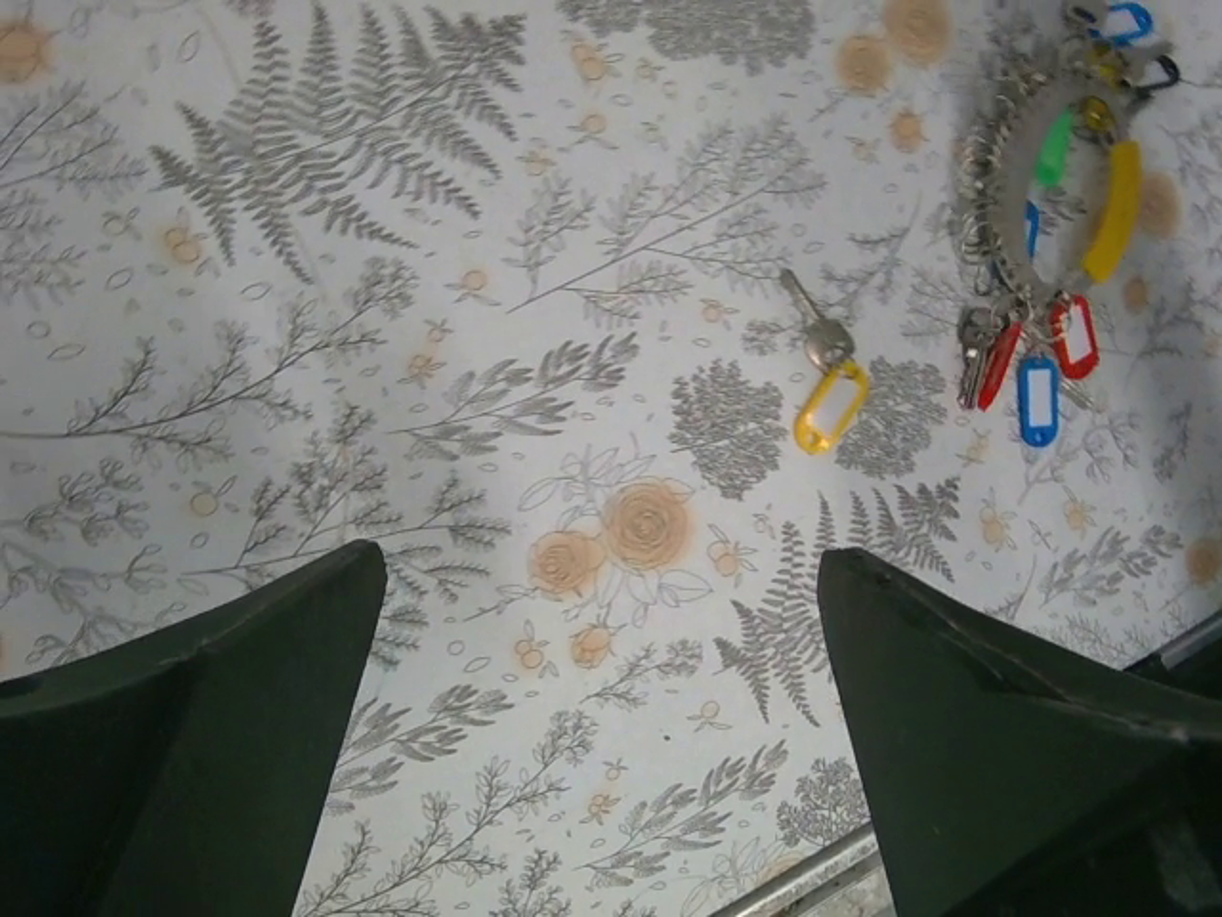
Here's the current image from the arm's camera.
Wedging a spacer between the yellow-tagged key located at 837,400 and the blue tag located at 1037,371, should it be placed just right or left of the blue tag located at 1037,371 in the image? left
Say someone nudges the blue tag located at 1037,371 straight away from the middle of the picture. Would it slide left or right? right
